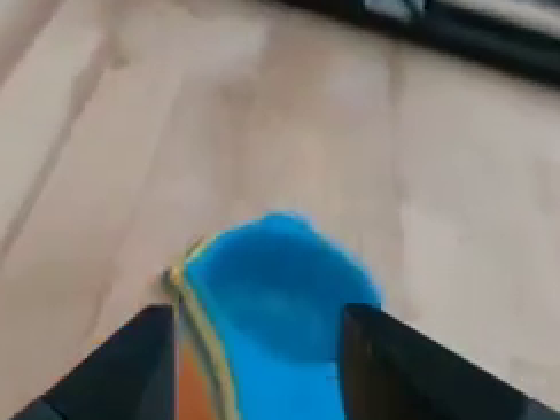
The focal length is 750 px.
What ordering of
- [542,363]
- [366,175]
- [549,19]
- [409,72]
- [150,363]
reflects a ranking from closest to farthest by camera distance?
[150,363] → [542,363] → [366,175] → [409,72] → [549,19]

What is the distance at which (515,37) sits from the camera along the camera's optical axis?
2.072 feet

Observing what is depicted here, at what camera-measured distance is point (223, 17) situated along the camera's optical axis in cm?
53.7

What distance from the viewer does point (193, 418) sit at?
25.9cm

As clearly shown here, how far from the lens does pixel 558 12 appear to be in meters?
0.729

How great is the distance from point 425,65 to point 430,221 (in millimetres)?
191

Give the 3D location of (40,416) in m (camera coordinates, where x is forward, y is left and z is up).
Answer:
(0.068, 0.023, -0.020)

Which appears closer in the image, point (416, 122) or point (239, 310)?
point (239, 310)

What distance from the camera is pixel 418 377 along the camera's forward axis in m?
0.082

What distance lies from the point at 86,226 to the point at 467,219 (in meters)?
0.221

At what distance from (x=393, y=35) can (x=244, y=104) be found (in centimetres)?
18.6

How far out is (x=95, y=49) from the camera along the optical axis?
454 millimetres

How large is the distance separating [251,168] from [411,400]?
0.336 meters

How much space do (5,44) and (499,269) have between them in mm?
309

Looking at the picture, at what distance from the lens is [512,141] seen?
52.8 centimetres

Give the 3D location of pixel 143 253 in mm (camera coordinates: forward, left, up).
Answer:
(338, 63, -20)

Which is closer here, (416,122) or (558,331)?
(558,331)

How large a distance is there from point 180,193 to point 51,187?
0.065 m

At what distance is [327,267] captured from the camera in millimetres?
278

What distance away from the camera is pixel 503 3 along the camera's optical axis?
70.7 cm

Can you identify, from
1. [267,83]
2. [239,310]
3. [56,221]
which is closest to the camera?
[239,310]

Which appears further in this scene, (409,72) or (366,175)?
(409,72)

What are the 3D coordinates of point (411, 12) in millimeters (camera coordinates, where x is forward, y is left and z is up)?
(590, -100, 152)
